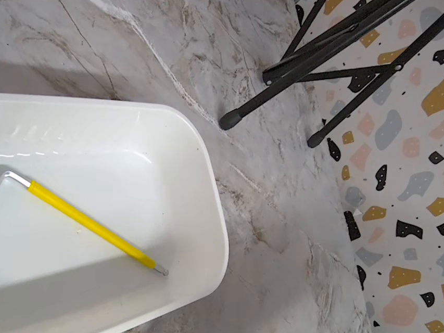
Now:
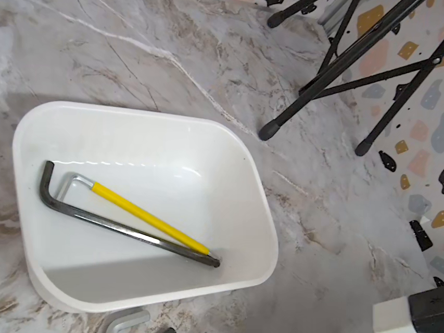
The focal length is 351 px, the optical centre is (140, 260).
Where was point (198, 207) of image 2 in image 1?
[149, 204]
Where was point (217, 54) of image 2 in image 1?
[183, 20]
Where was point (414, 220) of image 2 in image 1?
[348, 211]
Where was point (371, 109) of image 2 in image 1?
[326, 94]
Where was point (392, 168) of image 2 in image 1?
[336, 158]
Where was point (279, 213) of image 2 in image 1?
[232, 212]
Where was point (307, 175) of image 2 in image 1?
[262, 168]
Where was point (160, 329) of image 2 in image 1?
out of view
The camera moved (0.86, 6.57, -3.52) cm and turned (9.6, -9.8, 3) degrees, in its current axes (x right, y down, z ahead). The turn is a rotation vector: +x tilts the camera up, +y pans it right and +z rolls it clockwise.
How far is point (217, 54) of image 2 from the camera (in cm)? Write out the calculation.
Same point in image 1: (183, 20)
Lens distortion: small, but non-square pixels can throw off triangulation
Depth by eye ~ 49.5 cm
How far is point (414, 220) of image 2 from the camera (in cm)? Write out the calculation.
Same point in image 1: (348, 211)
Lens distortion: small
Without the rotation = (348, 211) rotated by (-9.6, 9.8, -3) degrees = (434, 254)
Disparity in y = 254 - 220 = 34 px
Pixels from centre = 254 - 260 = -6 px
Depth = (focal length * move down - pixels from centre * move ahead) / disparity = (351 * 6.57 - (-6) * (-3.52)) / 34 = (2306.07 - 21.12) / 34 = 2284.95 / 34 = 67.2 cm
